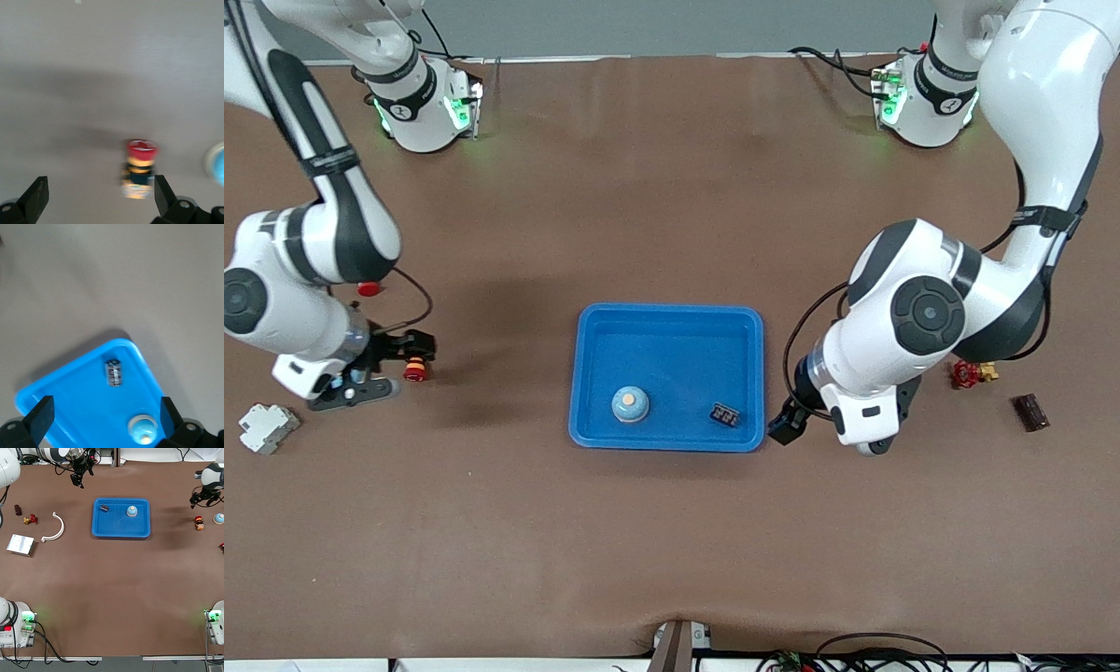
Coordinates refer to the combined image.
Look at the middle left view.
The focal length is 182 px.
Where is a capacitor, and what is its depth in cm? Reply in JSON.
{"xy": [114, 372], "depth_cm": 34.1}
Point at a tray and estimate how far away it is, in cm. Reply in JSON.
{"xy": [65, 405], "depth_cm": 38.7}
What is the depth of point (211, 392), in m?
0.412
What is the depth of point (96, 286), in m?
0.319
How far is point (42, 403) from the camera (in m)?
0.134
